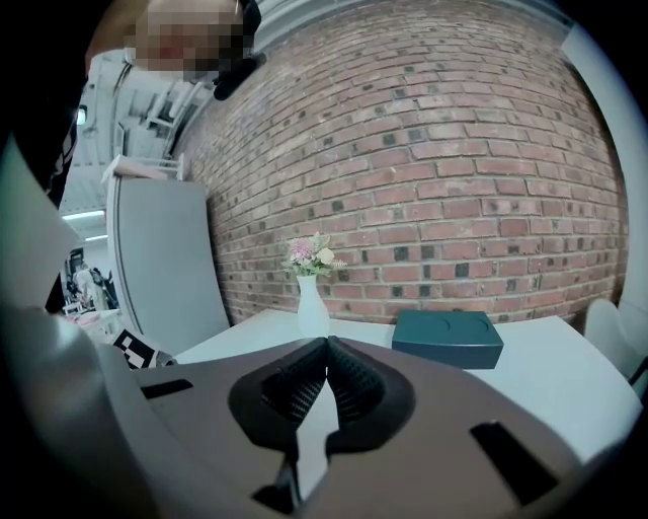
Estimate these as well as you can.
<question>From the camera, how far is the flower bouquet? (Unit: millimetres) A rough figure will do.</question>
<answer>402 mm.</answer>
